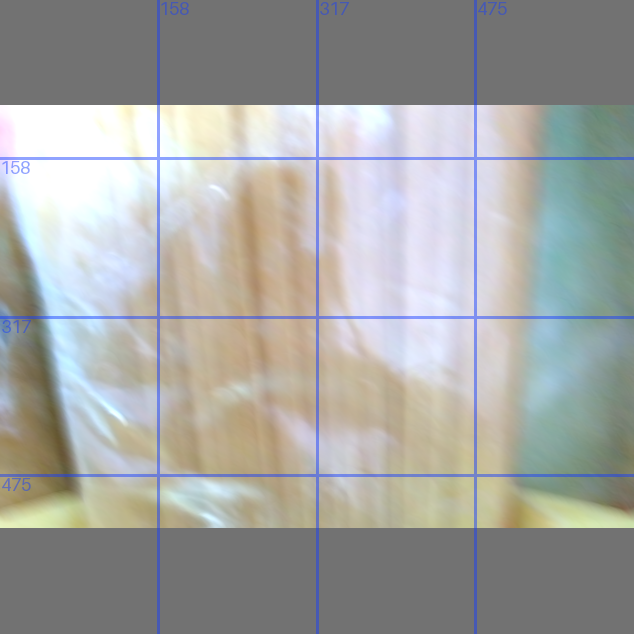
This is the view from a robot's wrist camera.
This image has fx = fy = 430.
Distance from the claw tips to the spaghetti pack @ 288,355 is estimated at 4.4 cm.
